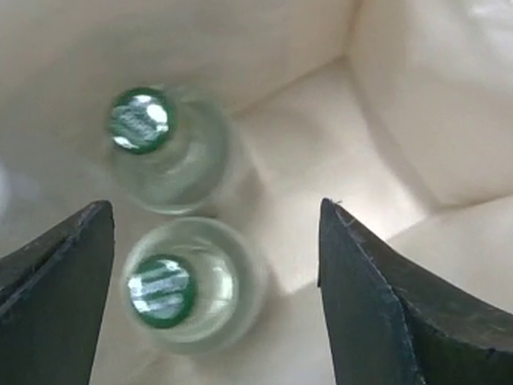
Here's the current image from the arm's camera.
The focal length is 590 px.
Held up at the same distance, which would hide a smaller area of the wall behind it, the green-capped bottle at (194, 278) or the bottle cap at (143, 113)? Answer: the bottle cap
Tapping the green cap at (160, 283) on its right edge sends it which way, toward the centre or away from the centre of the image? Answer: away from the centre
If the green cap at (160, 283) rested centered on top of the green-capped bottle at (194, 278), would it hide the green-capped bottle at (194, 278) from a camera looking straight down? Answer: no
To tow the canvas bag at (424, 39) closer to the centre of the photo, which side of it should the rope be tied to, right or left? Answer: left
